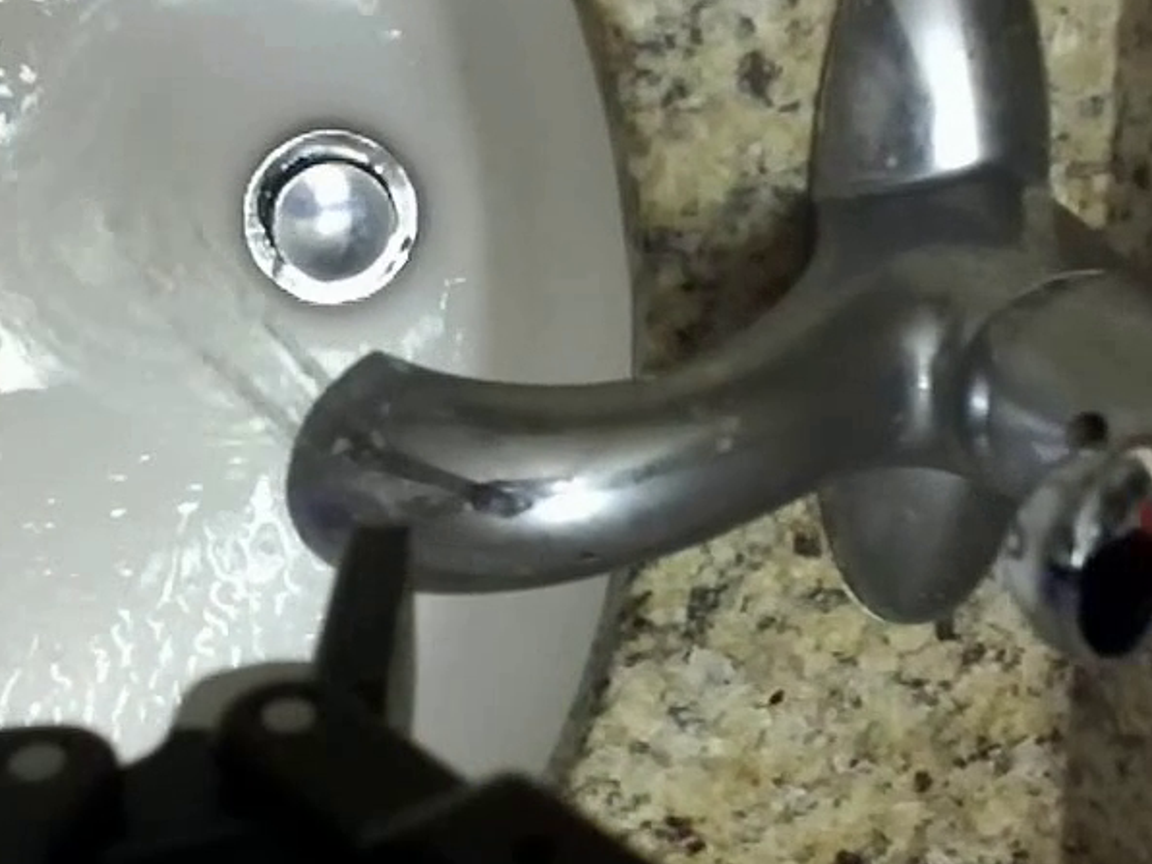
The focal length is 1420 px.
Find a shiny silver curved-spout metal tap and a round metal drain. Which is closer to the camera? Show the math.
Shiny silver curved-spout metal tap: pixel (969, 379), depth ≈ 24.7 cm
Round metal drain: pixel (333, 215), depth ≈ 43.0 cm
Comparison: 24.7 < 43.0
Closer: shiny silver curved-spout metal tap
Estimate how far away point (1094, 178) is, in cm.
31.6
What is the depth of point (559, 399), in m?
0.23
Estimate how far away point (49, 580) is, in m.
0.42
